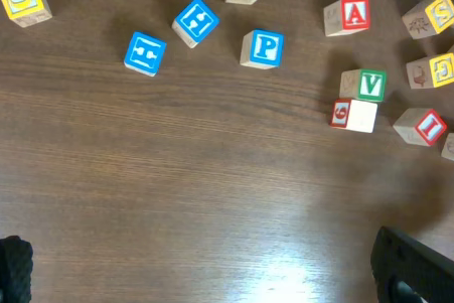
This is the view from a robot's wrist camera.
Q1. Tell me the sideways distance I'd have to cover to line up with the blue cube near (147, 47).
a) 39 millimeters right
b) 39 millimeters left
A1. b

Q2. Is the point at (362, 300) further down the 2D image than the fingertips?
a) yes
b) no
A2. a

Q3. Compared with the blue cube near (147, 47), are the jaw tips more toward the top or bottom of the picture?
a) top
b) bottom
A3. b

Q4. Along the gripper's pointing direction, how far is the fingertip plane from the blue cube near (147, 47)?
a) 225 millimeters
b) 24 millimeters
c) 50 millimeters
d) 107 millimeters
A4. a

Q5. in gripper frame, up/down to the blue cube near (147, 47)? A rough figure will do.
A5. 16 millimeters up

